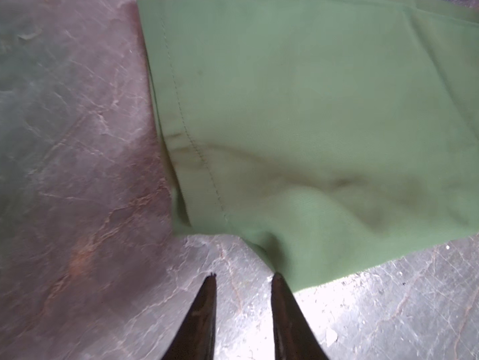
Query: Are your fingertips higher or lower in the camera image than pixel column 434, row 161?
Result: lower
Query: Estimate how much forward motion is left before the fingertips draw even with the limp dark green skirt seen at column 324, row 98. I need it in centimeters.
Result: 11.2
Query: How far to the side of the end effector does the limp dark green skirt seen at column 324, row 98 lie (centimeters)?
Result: 6.2 right
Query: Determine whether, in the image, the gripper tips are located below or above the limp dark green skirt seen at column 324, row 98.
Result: below
